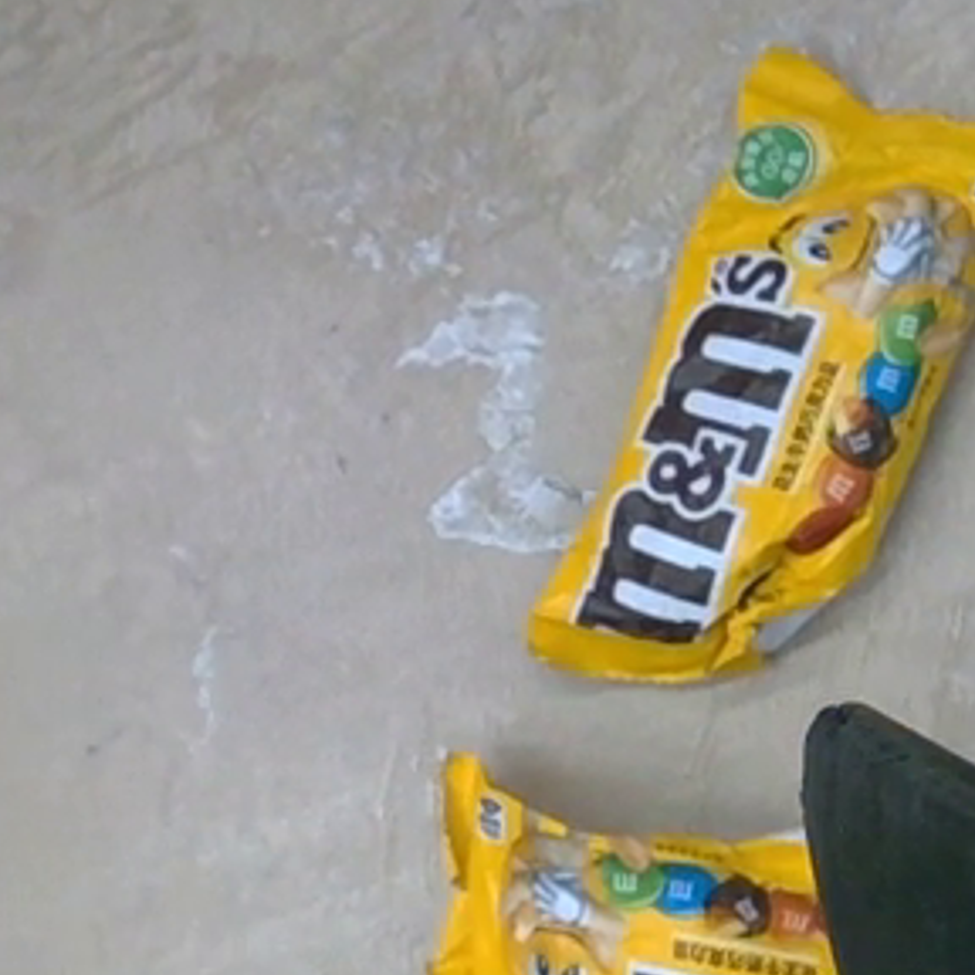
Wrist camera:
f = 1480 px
Operator: I'd like to know the width of the yellow pack seen at (x=861, y=208). Use cm. Use a full sentence.
Robot: Side to side, the width of the yellow pack seen at (x=861, y=208) is about 5.4 cm.
Operator: How far from the camera would you say the yellow pack seen at (x=861, y=208) is, in cm? Use a full sentence.
Robot: The distance between the camera and the yellow pack seen at (x=861, y=208) comes out to 28.0 cm.
Operator: Measure the yellow pack seen at (x=861, y=208) for me, longest side. Use cm. Use a full sentence.
Robot: Measured end to end, the yellow pack seen at (x=861, y=208) is approximately 11.9 cm.
